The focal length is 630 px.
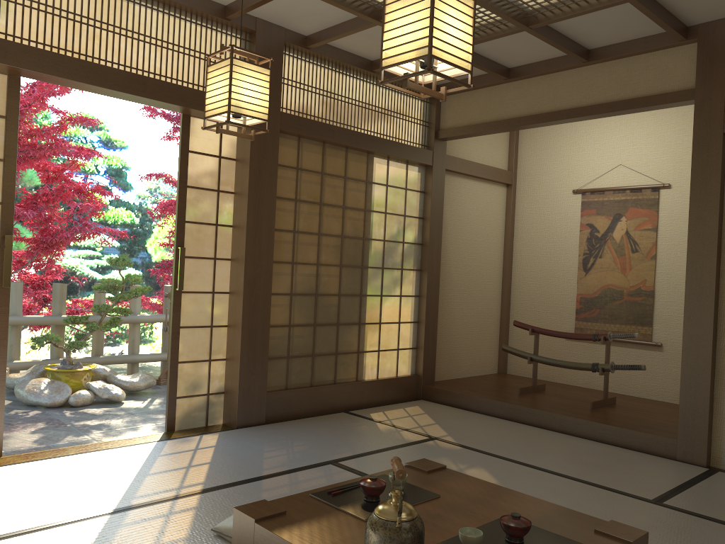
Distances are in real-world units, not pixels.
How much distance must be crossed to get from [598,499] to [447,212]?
3399mm

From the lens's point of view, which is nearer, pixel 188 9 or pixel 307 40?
pixel 188 9

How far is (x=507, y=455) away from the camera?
4.21m

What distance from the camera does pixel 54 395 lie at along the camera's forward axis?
5361 millimetres

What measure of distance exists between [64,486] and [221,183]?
7.58 feet

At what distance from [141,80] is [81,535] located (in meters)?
2.70

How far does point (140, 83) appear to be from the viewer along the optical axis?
3991mm

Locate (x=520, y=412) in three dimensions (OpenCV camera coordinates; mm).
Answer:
(1310, 1169, 5221)

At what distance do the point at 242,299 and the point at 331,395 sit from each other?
1.24 metres

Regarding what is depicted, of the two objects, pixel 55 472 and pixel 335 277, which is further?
pixel 335 277

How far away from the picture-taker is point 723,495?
3607 mm

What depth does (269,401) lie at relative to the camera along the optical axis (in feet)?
15.8

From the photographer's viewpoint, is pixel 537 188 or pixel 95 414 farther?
pixel 537 188

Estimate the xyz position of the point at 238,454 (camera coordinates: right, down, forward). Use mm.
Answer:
(-777, 1140, 3925)

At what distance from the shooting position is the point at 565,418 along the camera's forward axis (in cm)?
493

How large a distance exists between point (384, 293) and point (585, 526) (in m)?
3.66

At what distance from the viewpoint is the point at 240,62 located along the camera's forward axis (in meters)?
2.82

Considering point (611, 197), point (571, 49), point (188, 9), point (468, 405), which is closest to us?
point (188, 9)

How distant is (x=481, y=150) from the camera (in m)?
6.62

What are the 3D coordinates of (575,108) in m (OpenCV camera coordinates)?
(1.69, -1.30, 4.98)

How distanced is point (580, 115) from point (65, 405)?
16.2 ft

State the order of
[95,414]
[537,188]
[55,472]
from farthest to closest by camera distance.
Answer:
[537,188], [95,414], [55,472]

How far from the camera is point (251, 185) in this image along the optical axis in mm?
4585
